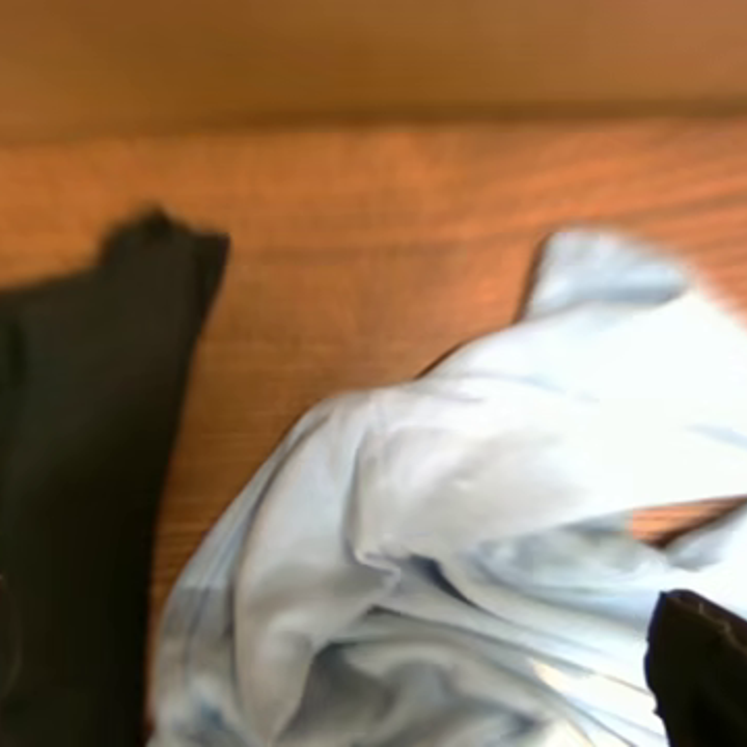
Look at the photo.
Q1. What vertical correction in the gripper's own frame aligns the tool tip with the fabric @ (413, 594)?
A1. You'd move 8.5 centimeters down.

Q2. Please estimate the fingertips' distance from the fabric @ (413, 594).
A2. It's 12.7 centimeters.

